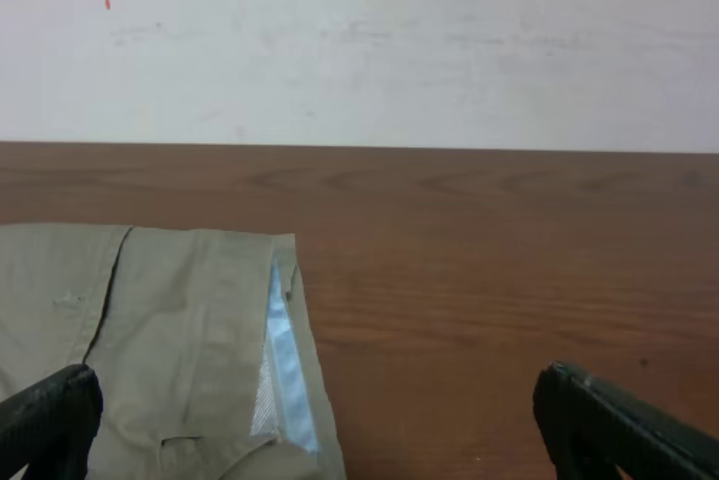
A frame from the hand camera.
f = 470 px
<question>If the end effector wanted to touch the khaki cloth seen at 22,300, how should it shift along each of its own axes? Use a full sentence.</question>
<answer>In the end effector's own frame, reaching the khaki cloth seen at 22,300 takes a move of 19.1 cm left, 10.3 cm down and 17.3 cm forward.</answer>
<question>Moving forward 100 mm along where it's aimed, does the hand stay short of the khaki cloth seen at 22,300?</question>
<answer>Yes</answer>
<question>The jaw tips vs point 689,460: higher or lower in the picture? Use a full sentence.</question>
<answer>The jaw tips are higher in the picture.</answer>
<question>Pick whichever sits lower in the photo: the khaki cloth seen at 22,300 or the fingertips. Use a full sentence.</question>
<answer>In the photo, the fingertips appear lower than the khaki cloth seen at 22,300.</answer>
